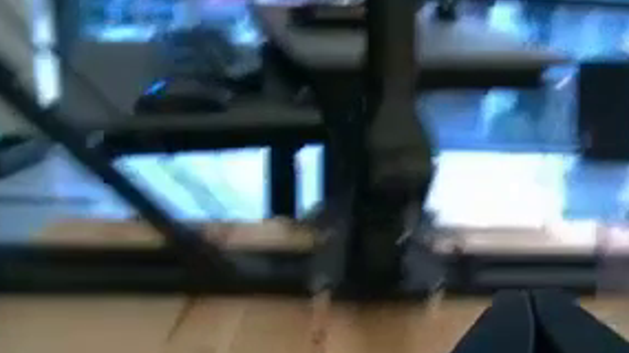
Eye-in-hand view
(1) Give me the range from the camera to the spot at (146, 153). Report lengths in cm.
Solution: Looks like 99.5 centimetres.
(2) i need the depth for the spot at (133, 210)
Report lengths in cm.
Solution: 67.1 centimetres, roughly.
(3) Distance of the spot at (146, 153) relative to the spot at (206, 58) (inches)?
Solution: Roughly 12.6 inches in a straight line.
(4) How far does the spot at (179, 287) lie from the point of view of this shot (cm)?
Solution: Its depth is about 69.0 centimetres.
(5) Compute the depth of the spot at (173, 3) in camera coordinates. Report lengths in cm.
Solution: It's about 366.0 centimetres away.
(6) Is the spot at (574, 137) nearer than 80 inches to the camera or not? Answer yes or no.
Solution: No
